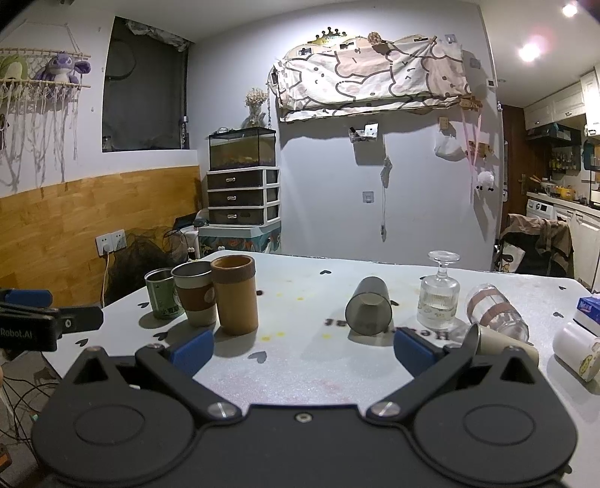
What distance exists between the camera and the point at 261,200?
1241 mm

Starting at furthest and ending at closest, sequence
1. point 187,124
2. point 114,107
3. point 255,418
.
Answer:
point 187,124 → point 114,107 → point 255,418

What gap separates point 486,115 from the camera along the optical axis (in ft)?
3.061

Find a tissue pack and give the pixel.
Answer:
(589, 308)

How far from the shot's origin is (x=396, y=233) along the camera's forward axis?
1.273 m

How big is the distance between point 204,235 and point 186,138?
0.677 m

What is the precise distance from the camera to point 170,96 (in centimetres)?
130.6

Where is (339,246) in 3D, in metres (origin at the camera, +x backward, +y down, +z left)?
(-1.391, -0.071, -0.165)

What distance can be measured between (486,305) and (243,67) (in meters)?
1.584

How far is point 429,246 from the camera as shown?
123.0cm

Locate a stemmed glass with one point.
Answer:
(440, 293)

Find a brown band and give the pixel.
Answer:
(497,312)

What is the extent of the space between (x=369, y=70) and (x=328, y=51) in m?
0.234

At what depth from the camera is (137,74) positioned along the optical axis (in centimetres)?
103.6

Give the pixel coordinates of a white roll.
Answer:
(578, 351)

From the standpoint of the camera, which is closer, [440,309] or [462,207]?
[440,309]

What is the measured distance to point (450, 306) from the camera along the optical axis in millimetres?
411

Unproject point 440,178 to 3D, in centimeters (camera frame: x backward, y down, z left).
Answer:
(-112.2, -37.0, -60.2)

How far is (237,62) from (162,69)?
17.96 inches

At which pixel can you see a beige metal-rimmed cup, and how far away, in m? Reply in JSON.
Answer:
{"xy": [499, 344], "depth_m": 0.257}

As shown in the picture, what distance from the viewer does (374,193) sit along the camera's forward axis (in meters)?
1.257

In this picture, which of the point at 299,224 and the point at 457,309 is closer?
the point at 457,309
